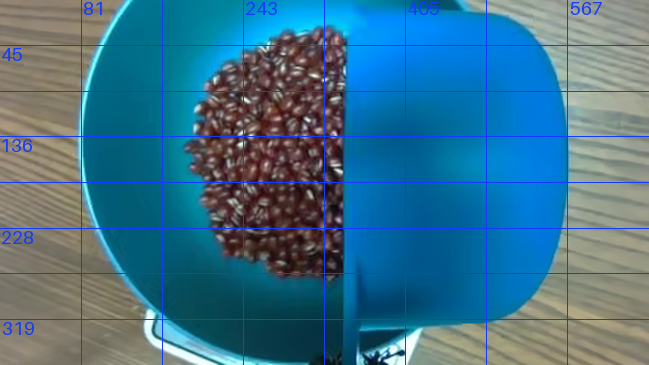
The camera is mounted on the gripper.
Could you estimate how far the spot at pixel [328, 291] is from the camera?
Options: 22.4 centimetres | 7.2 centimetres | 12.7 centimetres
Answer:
22.4 centimetres
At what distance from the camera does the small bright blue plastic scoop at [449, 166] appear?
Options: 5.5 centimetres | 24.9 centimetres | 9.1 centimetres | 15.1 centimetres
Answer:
9.1 centimetres
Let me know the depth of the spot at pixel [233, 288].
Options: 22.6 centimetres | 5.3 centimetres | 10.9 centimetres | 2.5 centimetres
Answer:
22.6 centimetres
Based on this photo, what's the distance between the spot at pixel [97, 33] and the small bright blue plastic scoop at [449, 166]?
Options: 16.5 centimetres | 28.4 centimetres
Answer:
28.4 centimetres
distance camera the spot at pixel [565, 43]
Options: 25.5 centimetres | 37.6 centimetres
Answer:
25.5 centimetres
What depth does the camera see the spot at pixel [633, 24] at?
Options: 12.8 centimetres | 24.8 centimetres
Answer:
24.8 centimetres
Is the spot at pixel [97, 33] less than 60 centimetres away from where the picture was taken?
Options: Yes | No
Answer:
Yes
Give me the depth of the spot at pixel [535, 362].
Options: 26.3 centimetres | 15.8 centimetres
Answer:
26.3 centimetres
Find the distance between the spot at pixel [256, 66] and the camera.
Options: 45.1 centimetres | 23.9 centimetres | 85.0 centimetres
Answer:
23.9 centimetres
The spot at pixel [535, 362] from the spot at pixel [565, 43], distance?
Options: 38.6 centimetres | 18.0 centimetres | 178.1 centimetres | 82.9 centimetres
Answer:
18.0 centimetres
